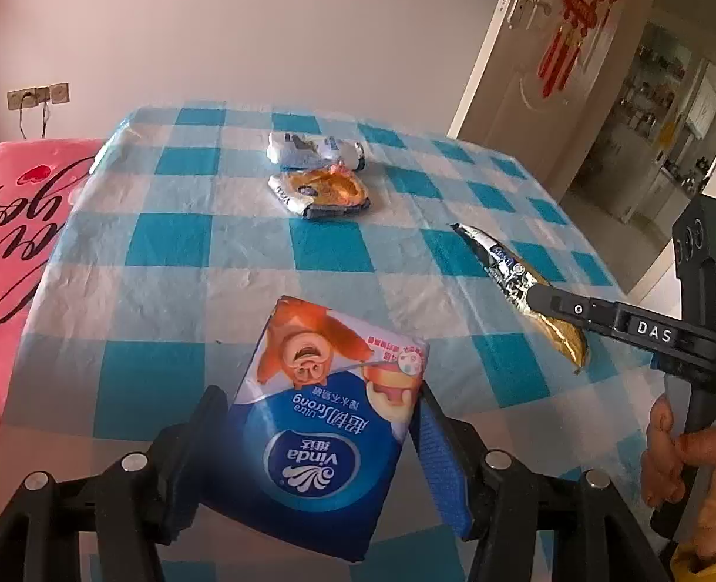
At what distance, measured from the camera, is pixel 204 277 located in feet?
0.676

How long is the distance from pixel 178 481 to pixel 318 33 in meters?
1.454

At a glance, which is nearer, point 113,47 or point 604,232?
point 113,47

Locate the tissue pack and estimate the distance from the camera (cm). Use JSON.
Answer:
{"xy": [322, 426], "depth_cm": 9.4}

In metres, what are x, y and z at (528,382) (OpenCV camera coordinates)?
(0.121, 0.063, 0.229)

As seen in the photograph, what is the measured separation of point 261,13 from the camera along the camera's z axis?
99.1cm

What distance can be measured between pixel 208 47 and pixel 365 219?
1258 millimetres

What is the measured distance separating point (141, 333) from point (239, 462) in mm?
119

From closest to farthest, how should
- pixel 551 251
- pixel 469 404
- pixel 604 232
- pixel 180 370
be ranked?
pixel 180 370 < pixel 469 404 < pixel 551 251 < pixel 604 232

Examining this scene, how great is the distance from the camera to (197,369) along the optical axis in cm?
16.6

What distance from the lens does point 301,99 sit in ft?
4.275

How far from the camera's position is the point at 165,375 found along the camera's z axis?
15.7 centimetres

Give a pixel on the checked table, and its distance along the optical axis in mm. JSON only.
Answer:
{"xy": [228, 291], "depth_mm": 205}

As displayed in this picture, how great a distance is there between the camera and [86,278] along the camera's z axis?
0.574 ft

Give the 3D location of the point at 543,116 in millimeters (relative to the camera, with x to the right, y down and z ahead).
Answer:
(781, -710, 1222)

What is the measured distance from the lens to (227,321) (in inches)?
7.51

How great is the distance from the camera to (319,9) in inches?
40.42

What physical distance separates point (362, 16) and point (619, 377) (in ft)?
4.569
